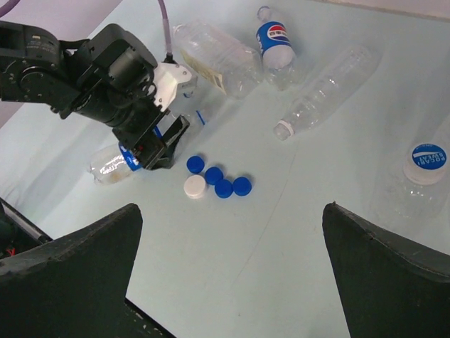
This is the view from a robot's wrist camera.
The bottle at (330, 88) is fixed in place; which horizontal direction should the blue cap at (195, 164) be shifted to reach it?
right

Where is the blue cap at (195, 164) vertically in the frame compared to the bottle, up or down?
down

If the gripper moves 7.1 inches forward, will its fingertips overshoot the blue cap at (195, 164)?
no

